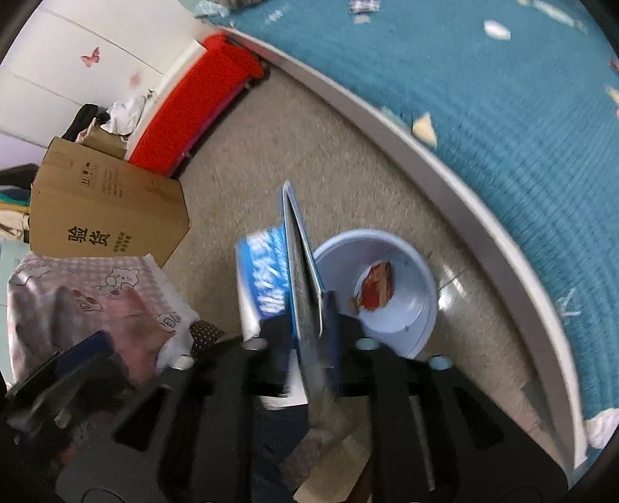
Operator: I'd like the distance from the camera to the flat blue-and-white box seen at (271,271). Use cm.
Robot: ~13cm
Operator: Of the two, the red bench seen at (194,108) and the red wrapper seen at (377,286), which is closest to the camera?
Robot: the red wrapper
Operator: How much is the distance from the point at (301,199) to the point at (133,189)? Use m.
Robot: ~0.79m
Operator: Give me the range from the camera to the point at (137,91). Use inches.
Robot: ~35in
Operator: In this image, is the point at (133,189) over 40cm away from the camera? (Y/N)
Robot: Y
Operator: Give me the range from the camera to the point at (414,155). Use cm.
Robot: ~25cm
